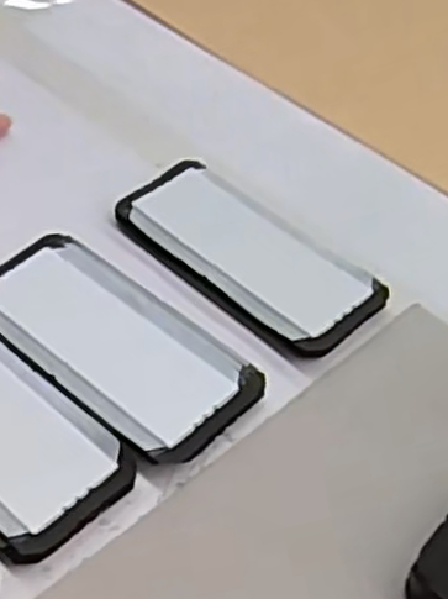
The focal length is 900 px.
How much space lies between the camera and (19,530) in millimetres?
400

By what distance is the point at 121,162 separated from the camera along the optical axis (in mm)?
584

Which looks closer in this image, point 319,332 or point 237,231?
point 319,332

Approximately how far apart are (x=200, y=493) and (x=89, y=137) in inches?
11.01

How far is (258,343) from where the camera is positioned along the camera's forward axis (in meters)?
0.489

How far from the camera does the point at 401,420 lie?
47.0 cm

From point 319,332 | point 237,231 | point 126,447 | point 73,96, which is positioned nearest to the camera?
point 126,447

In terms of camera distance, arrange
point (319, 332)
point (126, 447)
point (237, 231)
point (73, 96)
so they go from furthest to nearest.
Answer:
point (73, 96)
point (237, 231)
point (319, 332)
point (126, 447)

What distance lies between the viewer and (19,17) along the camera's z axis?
721 mm

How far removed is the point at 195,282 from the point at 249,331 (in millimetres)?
47

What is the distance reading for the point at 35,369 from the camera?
1.521ft

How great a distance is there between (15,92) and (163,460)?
1.082 ft

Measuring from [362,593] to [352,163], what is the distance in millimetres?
291

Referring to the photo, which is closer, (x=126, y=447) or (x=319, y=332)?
(x=126, y=447)

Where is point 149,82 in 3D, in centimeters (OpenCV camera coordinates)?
(-5.4, -15.5, 64.8)

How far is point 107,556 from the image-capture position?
1.335ft

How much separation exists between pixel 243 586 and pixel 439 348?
0.181 m

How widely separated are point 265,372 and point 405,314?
0.300ft

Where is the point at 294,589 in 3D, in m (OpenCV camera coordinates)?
(0.031, 0.128, 0.398)

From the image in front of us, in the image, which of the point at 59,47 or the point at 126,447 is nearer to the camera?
the point at 126,447

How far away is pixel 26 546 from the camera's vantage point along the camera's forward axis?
39.7cm

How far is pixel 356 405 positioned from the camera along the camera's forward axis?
472 mm

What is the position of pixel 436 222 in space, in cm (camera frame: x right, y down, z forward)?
(13.1, -4.7, 56.6)
